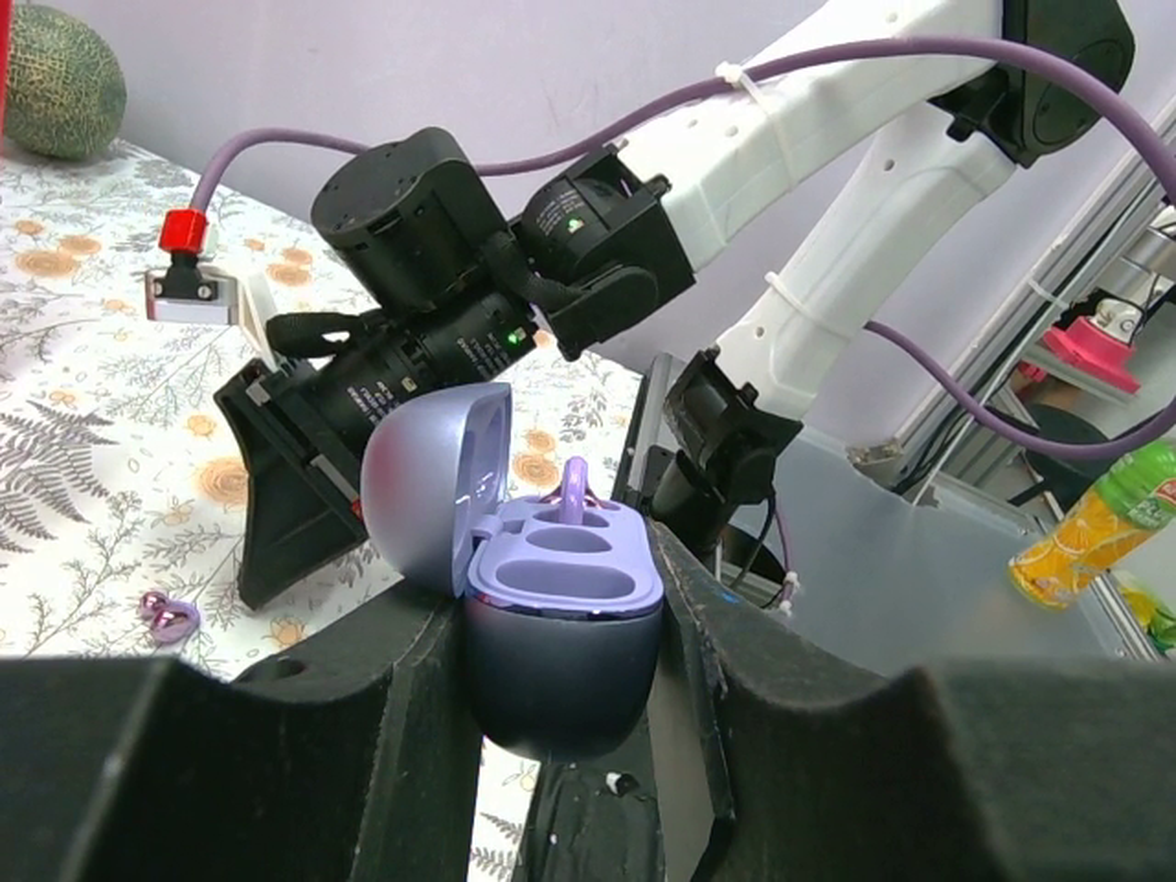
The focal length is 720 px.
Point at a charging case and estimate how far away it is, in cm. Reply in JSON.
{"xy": [557, 596], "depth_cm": 9.2}
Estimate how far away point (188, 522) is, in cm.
41.4
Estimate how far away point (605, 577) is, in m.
0.100
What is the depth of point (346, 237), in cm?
28.6
